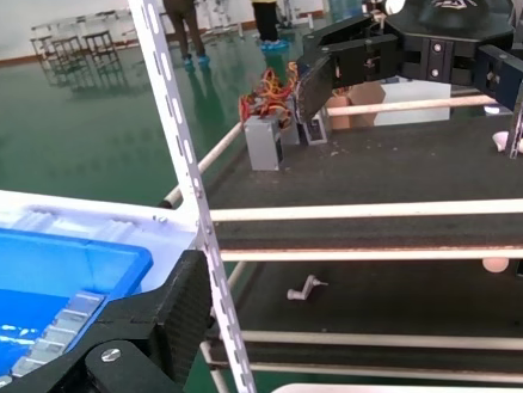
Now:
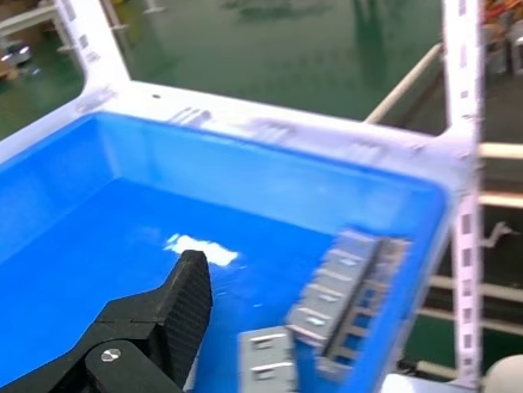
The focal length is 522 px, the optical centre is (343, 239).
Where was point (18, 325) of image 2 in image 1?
out of view
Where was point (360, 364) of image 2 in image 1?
hidden
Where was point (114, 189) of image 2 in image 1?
out of view
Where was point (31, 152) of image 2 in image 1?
out of view
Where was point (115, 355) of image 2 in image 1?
on the gripper
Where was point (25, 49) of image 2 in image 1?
out of view
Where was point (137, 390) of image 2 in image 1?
on the gripper
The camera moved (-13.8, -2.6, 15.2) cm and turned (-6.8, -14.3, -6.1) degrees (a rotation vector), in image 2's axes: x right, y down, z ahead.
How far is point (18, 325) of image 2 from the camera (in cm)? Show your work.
In image 1: out of view, so can't triangulate
Depth by eye ≈ 38.8 cm
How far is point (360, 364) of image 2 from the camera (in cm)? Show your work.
In image 1: hidden, so can't triangulate
Depth by eye ≈ 29.8 cm
